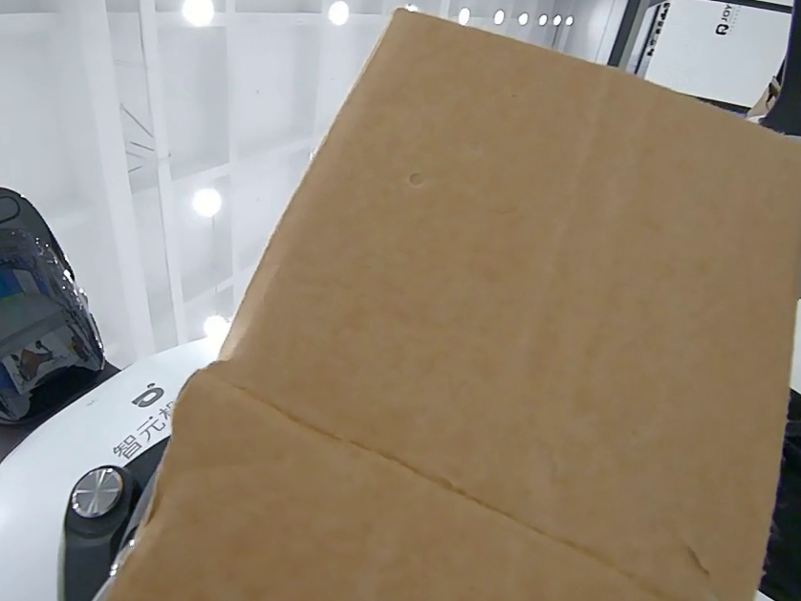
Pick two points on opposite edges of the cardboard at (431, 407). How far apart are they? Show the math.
Physical span ≈ 7.4 cm
Edge pixels: (187, 384), (781, 442)
Apparent span = sqrt((781 - 187)^2 + (442 - 384)^2) = 597 px
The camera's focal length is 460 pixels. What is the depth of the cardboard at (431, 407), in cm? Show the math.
Distance = focal length * physical span / apparent span = 460 * 7.4 / 597 = 5.7 cm
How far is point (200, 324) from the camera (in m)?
3.491
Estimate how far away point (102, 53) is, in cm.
233.3
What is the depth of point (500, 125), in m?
0.067
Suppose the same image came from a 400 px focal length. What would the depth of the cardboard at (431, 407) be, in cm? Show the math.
Distance = focal length * physical span / apparent span = 400 * 7.4 / 597 = 5.0 cm
